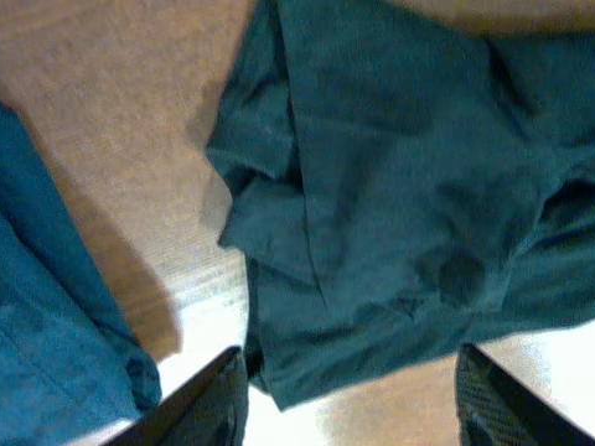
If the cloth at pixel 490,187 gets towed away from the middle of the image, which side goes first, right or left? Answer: Right
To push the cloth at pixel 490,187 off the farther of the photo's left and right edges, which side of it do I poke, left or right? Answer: Right
